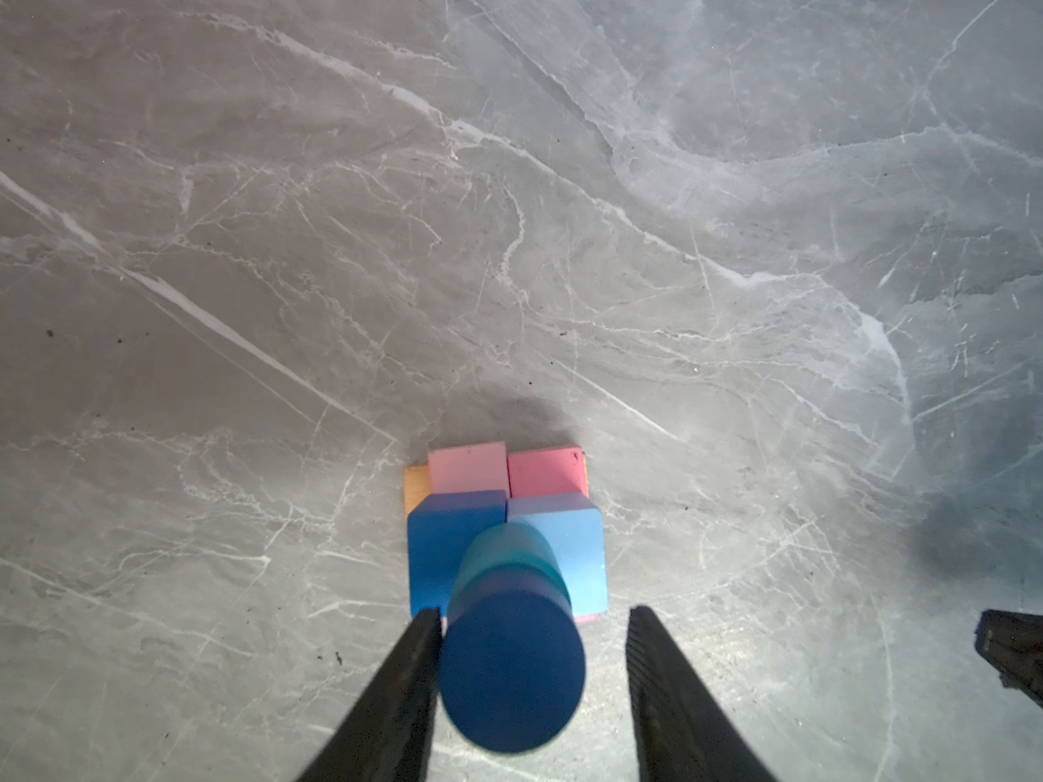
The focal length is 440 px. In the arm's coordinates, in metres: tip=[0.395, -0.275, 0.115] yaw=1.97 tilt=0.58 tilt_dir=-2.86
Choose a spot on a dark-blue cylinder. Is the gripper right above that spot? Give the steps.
Dark-blue cylinder: pixel (511, 676)
Spot straight below the gripper: (531, 637)
Gap right in the picture ~ -0.004 m
Gap up in the picture ~ -0.004 m
Picture right, in the arm's axes = (cos(yaw), sin(yaw)) = (cos(1.97), sin(1.97)) = (-0.389, 0.921)
Picture up, in the arm's axes = (-sin(yaw), cos(yaw)) = (-0.921, -0.389)
Move = gap right * picture right + gap up * picture up = -0.004 * (-0.389, 0.921) + (-0.004) * (-0.921, -0.389) = (0.005, -0.002) m
New position = tip + move = (0.395, -0.275) + (0.005, -0.002) = (0.400, -0.277) m
Length of the move = sqrt(0.005**2 + (-0.002)**2) = 0.005 m
Lined up (within 0.02 m)? 0.005 < 0.02, so yes
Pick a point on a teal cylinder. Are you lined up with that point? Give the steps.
Teal cylinder: pixel (508, 548)
Spot straight below the gripper: (531, 637)
Gap right in the picture ~ -0.005 m
Gap up in the picture ~ 0.014 m
Picture right, in the arm's axes = (cos(yaw), sin(yaw)) = (cos(1.97), sin(1.97)) = (-0.389, 0.921)
Picture up, in the arm's axes = (-sin(yaw), cos(yaw)) = (-0.921, -0.389)
Move = gap right * picture right + gap up * picture up = -0.005 * (-0.389, 0.921) + 0.014 * (-0.921, -0.389) = (-0.011, -0.010) m
New position = tip + move = (0.395, -0.275) + (-0.011, -0.010) = (0.384, -0.285) m
Length of the move = sqrt((-0.011)**2 + (-0.010)**2) = 0.015 m
Lined up (within 0.02 m)? 0.015 < 0.02, so yes
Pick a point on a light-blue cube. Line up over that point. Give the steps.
Light-blue cube: pixel (579, 541)
Spot straight below the gripper: (531, 637)
Gap right in the picture ~ 0.018 m
Gap up in the picture ~ 0.010 m
Picture right, in the arm's axes = (cos(yaw), sin(yaw)) = (cos(1.97), sin(1.97)) = (-0.389, 0.921)
Picture up, in the arm's axes = (-sin(yaw), cos(yaw)) = (-0.921, -0.389)
Move = gap right * picture right + gap up * picture up = 0.018 * (-0.389, 0.921) + 0.010 * (-0.921, -0.389) = (-0.016, 0.013) m
New position = tip + move = (0.395, -0.275) + (-0.016, 0.013) = (0.379, -0.262) m
Length of the move = sqrt((-0.016)**2 + 0.013**2) = 0.021 m
Lined up before the move (within 0.02 m)? 0.021 >= 0.02, so no
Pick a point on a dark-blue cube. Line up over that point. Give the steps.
Dark-blue cube: pixel (441, 548)
Spot straight below the gripper: (531, 637)
Gap right in the picture ~ -0.023 m
Gap up in the picture ~ 0.009 m
Picture right, in the arm's axes = (cos(yaw), sin(yaw)) = (cos(1.97), sin(1.97)) = (-0.389, 0.921)
Picture up, in the arm's axes = (-sin(yaw), cos(yaw)) = (-0.921, -0.389)
Move = gap right * picture right + gap up * picture up = -0.023 * (-0.389, 0.921) + 0.009 * (-0.921, -0.389) = (0.001, -0.025) m
New position = tip + move = (0.395, -0.275) + (0.001, -0.025) = (0.396, -0.300) m
Length of the move = sqrt(0.001**2 + (-0.025)**2) = 0.025 m
Lined up before the move (within 0.02 m)? 0.025 >= 0.02, so no
